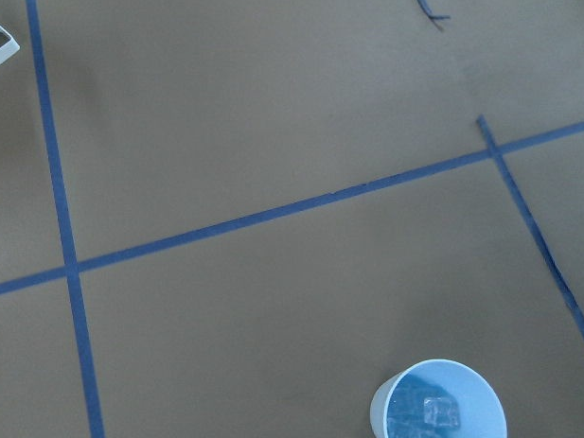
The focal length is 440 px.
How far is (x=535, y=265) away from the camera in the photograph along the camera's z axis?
39.5 centimetres

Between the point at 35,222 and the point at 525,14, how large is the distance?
0.54 meters

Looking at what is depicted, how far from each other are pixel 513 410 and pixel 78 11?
553 mm

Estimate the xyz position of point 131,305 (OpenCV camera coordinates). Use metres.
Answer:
(-0.133, 0.071, 0.363)

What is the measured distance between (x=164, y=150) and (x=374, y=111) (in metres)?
0.21

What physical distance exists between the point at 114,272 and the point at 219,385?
0.13 meters

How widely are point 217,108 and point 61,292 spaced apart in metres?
0.22

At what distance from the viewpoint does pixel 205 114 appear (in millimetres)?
424

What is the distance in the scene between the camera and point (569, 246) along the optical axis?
40.3 cm

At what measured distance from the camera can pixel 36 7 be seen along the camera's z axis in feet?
1.48

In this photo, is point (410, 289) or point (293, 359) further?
point (410, 289)

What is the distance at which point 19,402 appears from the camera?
0.34m

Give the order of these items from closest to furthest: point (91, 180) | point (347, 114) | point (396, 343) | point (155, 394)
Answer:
point (155, 394), point (396, 343), point (91, 180), point (347, 114)

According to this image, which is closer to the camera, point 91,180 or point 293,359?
point 293,359

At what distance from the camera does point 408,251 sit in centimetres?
39.3

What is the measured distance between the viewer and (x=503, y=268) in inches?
15.45

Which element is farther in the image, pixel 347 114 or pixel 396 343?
pixel 347 114

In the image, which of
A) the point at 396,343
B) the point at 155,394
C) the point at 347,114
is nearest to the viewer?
the point at 155,394

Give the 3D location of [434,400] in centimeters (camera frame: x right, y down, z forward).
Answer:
(11.0, 14.0, 33.9)

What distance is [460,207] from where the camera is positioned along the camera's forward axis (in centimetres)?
40.9

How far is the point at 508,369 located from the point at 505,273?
0.08m

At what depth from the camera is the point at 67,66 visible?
1.417ft

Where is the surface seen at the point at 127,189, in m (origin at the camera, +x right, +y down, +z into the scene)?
(-0.148, -0.026, 0.395)
